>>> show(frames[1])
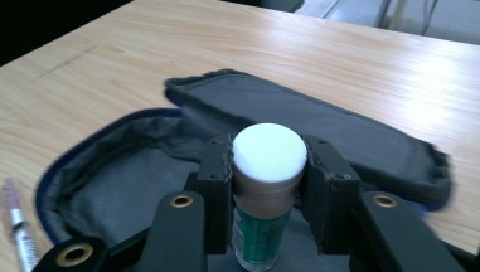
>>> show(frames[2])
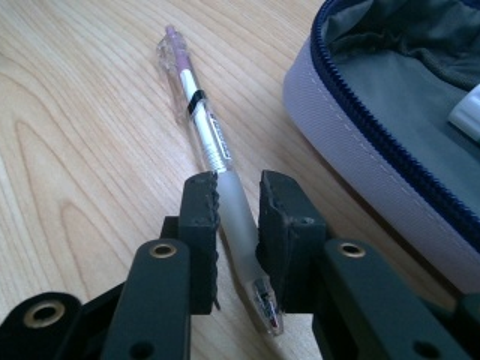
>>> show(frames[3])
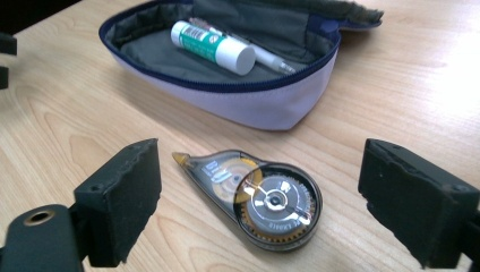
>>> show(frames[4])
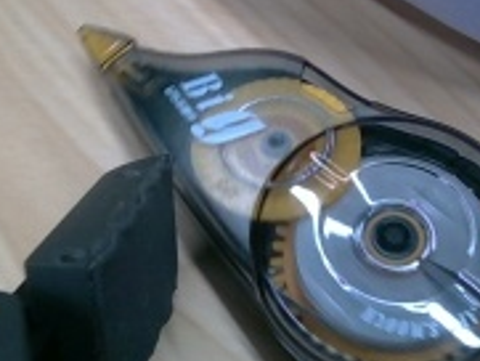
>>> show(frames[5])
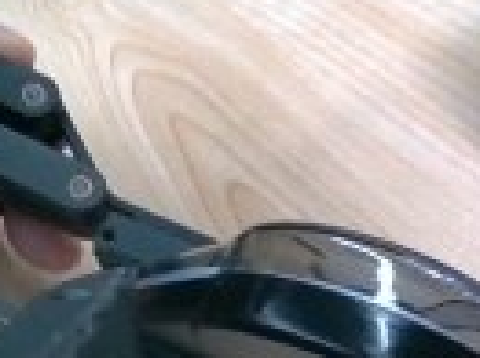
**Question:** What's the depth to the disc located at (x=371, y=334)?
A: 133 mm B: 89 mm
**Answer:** B

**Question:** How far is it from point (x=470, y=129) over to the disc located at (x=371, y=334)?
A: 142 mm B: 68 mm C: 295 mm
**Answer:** A

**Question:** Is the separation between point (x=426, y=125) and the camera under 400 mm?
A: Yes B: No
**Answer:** A

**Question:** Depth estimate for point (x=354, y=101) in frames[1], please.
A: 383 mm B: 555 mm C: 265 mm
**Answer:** C

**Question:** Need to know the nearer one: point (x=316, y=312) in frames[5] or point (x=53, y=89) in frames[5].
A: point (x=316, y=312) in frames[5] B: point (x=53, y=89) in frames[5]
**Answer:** A

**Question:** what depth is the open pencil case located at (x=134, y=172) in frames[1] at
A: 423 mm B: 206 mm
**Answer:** B

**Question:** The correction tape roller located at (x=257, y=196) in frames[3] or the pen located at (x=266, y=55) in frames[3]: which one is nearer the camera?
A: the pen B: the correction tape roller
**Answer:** B

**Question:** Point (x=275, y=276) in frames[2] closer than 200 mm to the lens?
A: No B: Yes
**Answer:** B

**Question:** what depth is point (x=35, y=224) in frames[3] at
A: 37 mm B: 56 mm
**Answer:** B

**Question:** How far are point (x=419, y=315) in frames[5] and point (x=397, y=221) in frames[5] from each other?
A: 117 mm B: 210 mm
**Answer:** A

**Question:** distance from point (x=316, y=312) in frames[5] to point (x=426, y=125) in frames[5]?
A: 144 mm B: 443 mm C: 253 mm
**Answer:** A

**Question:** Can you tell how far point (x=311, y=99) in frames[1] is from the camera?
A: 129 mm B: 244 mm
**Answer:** B

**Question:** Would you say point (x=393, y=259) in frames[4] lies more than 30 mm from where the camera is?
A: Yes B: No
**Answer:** A

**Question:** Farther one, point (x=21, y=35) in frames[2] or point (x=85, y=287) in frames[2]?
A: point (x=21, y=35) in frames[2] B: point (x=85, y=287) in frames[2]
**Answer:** A

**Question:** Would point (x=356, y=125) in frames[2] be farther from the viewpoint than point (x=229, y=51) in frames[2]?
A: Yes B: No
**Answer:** B

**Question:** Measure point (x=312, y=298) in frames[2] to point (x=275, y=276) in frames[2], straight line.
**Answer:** 10 mm

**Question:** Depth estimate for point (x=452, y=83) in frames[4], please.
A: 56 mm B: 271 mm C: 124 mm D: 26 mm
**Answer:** C

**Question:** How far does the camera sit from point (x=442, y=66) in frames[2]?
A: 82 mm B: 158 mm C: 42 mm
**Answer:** B

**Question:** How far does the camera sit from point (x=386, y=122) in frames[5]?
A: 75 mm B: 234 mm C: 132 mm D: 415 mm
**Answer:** B

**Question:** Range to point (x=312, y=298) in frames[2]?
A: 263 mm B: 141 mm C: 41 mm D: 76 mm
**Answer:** D

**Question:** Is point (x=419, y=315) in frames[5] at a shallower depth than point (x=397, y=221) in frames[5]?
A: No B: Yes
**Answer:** B

